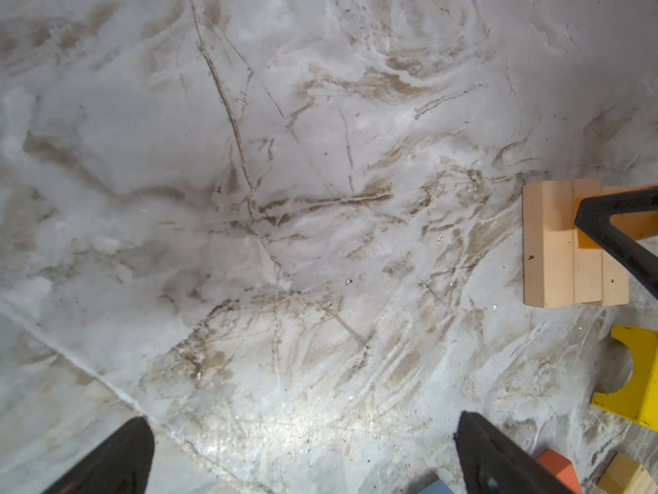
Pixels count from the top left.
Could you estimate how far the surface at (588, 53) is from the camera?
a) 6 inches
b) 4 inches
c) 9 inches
c
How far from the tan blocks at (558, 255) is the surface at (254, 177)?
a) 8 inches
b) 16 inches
a
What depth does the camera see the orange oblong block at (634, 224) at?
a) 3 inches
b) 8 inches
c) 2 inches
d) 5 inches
b
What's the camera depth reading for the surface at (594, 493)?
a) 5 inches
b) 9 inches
b
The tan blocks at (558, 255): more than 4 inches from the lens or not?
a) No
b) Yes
b
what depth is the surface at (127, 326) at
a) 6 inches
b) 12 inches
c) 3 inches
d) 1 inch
a
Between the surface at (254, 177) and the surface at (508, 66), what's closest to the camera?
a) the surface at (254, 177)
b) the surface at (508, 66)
a
